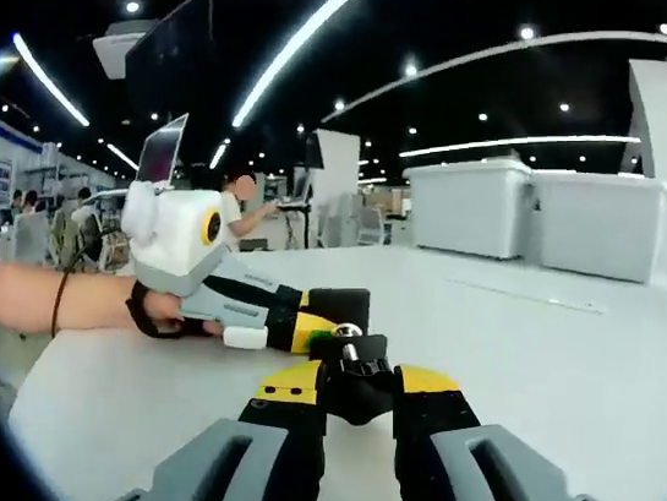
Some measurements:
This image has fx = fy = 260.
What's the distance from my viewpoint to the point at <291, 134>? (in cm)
The point at <291, 134> sits about 201.3 centimeters away.
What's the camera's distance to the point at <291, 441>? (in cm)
The point at <291, 441> sits about 5.6 centimeters away.
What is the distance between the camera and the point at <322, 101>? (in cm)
I'd say 399.5 centimeters.
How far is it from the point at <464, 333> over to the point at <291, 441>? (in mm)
It comes to 220 millimeters.
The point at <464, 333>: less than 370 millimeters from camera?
yes
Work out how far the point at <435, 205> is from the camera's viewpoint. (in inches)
That's 30.9 inches.
